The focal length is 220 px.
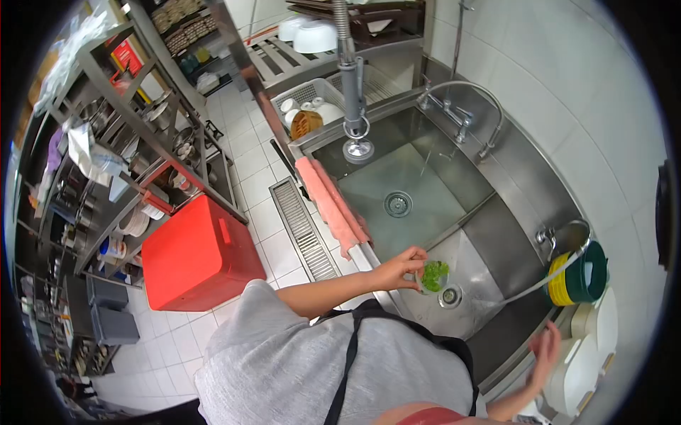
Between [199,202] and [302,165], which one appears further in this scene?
[199,202]

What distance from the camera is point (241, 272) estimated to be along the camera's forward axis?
3.258ft

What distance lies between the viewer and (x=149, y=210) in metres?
0.999

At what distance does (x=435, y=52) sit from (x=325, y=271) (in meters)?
1.326

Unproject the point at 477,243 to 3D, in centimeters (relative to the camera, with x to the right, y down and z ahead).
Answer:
(58.4, 12.0, 78.9)

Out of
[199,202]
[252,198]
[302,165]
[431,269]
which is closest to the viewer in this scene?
[431,269]

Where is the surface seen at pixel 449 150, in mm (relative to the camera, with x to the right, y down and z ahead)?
(441, -264, 770)

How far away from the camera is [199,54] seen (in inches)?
79.81

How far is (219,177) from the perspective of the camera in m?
1.499

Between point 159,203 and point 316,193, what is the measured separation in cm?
100.2

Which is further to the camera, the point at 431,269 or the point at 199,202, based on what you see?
the point at 199,202

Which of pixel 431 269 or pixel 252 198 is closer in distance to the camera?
pixel 431 269

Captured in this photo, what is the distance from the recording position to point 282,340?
0.555 ft

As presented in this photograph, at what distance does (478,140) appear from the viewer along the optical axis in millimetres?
639

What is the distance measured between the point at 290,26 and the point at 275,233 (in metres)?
1.281

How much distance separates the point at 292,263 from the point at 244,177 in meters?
0.885

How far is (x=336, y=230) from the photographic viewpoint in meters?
0.555

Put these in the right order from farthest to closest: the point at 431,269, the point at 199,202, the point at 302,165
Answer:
the point at 199,202, the point at 302,165, the point at 431,269

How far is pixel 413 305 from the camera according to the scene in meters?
0.818

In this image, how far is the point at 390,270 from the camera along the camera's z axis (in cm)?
39.9

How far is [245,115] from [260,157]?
89.8cm

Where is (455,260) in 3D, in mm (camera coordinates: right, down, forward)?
(513, 202, 862)

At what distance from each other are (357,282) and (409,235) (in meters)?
0.504
